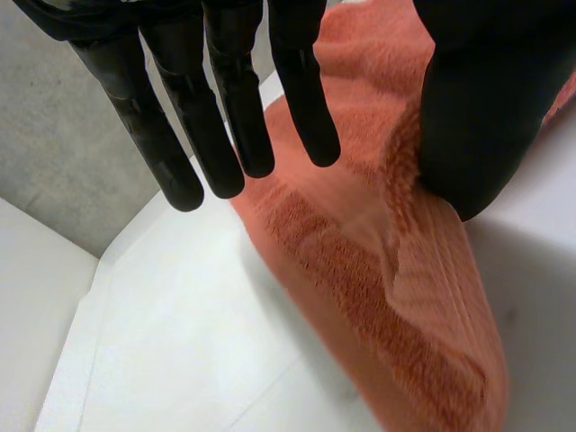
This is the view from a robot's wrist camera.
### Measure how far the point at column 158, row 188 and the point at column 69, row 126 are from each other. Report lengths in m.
0.167

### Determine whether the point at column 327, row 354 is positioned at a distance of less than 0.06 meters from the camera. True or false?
False

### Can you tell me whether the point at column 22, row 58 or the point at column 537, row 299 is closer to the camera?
point at column 537, row 299

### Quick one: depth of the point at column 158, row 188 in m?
0.635

